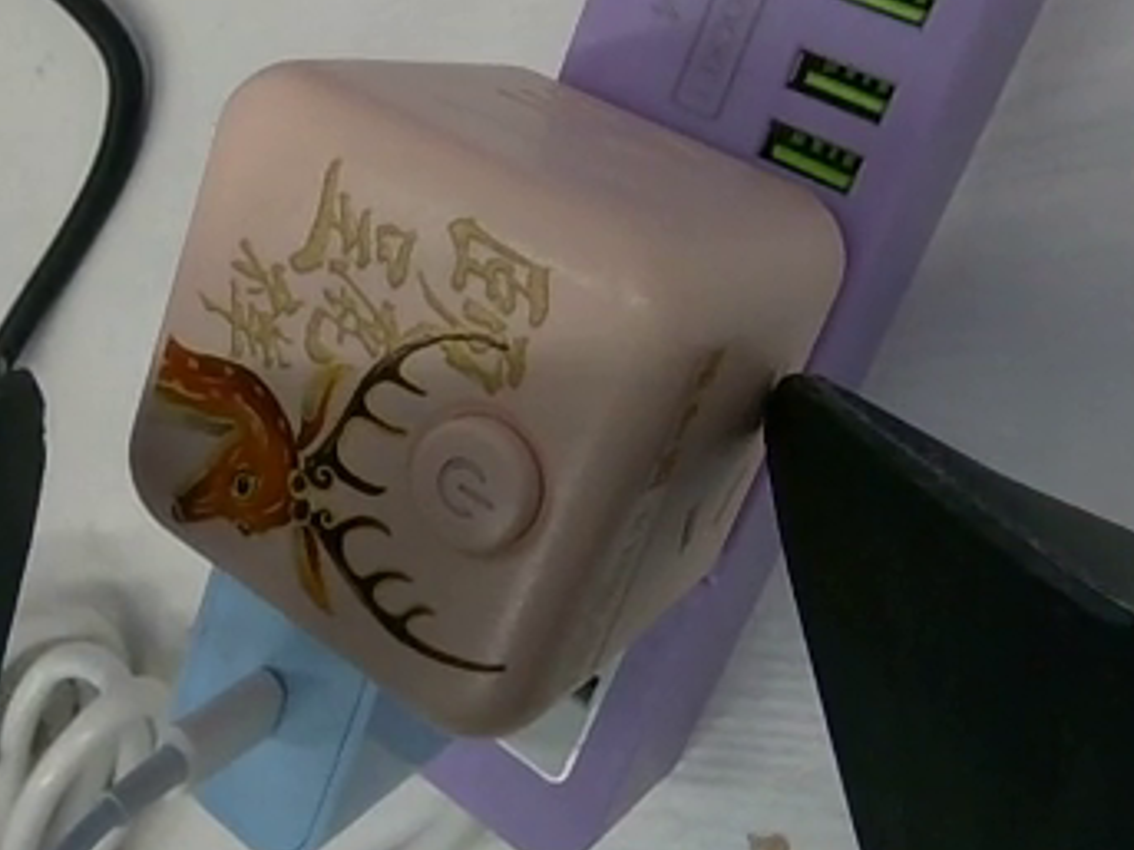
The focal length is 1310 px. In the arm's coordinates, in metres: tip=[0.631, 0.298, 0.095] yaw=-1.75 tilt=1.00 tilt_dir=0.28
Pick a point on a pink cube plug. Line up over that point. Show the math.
Pink cube plug: pixel (471, 401)
Where the gripper would land: (404, 408)
Gap right in the image ≈ 0.021 m
Gap up in the image ≈ 0.004 m
Image right, in the arm's axes = (cos(yaw), sin(yaw)) = (cos(-1.75), sin(-1.75)) = (-0.178, -0.984)
Image up, in the arm's axes = (-sin(yaw), cos(yaw)) = (0.984, -0.178)
Move = gap right * image right + gap up * image up = 0.021 * (-0.178, -0.984) + 0.004 * (0.984, -0.178) = (0.000, -0.021) m
New position = tip + move = (0.631, 0.298) + (0.000, -0.021) = (0.631, 0.277) m
Length of the move = sqrt(0.000^2 + (-0.021)^2) = 0.021 m
Lined up before the move (within 0.02 m)? 0.021 >= 0.02, so no
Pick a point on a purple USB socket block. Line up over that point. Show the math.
Purple USB socket block: pixel (834, 1)
Where the gripper would land: (404, 408)
Gap right in the image ≈ 0.037 m
Gap up in the image ≈ 0.047 m
Image right, in the arm's axes = (cos(yaw), sin(yaw)) = (cos(-1.75), sin(-1.75)) = (-0.178, -0.984)
Image up, in the arm's axes = (-sin(yaw), cos(yaw)) = (0.984, -0.178)
Move = gap right * image right + gap up * image up = 0.037 * (-0.178, -0.984) + 0.047 * (0.984, -0.178) = (0.040, -0.045) m
New position = tip + move = (0.631, 0.298) + (0.040, -0.045) = (0.671, 0.253) m
Length of the move = sqrt(0.040^2 + (-0.045)^2) = 0.060 m
Lined up before the move (within 0.02 m)? 0.060 >= 0.02, so no
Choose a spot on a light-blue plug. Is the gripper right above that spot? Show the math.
Light-blue plug: pixel (276, 745)
Where the gripper would land: (404, 408)
Gap right in the image ≈ -0.019 m
Gap up in the image ≈ -0.044 m
Image right, in the arm's axes = (cos(yaw), sin(yaw)) = (cos(-1.75), sin(-1.75)) = (-0.178, -0.984)
Image up, in the arm's axes = (-sin(yaw), cos(yaw)) = (0.984, -0.178)
Move = gap right * image right + gap up * image up = -0.019 * (-0.178, -0.984) + (-0.044) * (0.984, -0.178) = (-0.040, 0.027) m
New position = tip + move = (0.631, 0.298) + (-0.040, 0.027) = (0.591, 0.325) m
Length of the move = sqrt((-0.040)^2 + 0.027^2) = 0.048 m
Lined up (within 0.02 m)? 0.048 >= 0.02, so no
